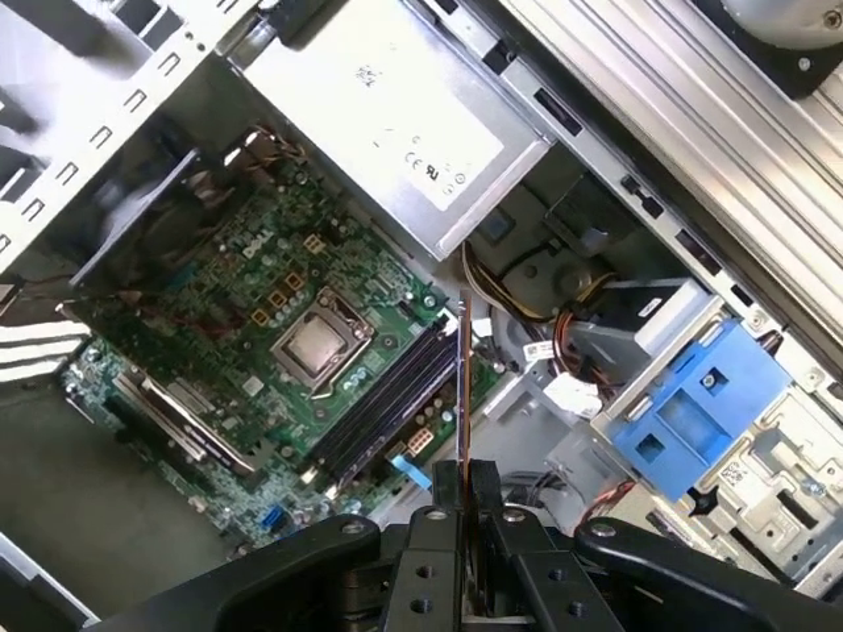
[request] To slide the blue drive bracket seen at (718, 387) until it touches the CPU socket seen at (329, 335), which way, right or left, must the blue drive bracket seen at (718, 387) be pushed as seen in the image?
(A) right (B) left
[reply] B
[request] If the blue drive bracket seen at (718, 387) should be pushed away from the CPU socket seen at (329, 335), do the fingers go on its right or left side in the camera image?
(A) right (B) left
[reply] B
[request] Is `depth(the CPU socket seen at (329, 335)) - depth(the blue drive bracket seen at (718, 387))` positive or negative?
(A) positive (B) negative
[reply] A
